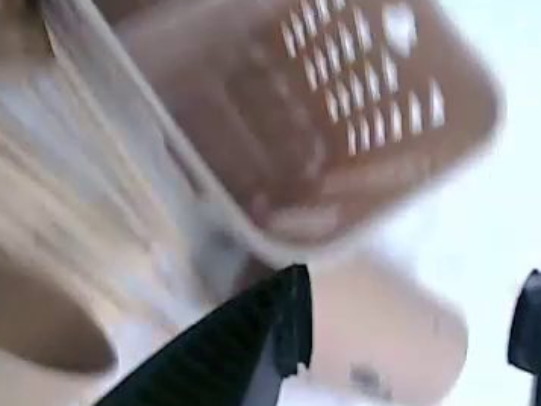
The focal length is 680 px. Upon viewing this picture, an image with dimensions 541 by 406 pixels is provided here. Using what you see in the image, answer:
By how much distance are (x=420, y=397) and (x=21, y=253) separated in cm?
17.6

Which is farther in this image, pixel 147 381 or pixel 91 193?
pixel 91 193

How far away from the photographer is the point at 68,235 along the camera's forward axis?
296mm

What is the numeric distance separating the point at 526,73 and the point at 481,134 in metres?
0.198

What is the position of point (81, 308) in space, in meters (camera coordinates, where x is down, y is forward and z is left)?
(0.042, 0.287, 0.075)

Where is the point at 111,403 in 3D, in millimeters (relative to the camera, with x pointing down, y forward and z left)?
(28, 99, 22)

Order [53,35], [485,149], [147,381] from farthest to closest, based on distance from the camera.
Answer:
1. [53,35]
2. [485,149]
3. [147,381]

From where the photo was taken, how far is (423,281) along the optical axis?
12.66 inches

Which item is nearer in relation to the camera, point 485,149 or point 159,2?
point 485,149

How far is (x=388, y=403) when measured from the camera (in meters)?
0.299

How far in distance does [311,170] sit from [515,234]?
0.114m

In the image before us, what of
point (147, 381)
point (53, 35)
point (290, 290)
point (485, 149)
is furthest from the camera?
point (53, 35)

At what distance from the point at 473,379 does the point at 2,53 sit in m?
0.244

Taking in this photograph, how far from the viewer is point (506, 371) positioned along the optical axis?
325 millimetres

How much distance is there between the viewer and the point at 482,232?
32.8 centimetres

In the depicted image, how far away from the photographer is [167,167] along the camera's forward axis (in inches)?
11.99

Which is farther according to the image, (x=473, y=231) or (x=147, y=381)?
(x=473, y=231)

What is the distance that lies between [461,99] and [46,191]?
187 mm

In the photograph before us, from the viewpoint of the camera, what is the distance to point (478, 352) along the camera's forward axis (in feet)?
1.060

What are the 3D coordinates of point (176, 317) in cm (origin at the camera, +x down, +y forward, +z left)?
(4.9, 30.2, 4.0)

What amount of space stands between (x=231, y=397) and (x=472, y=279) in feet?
0.816

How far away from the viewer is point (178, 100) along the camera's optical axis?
11.73 inches

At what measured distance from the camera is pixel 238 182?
0.299 m
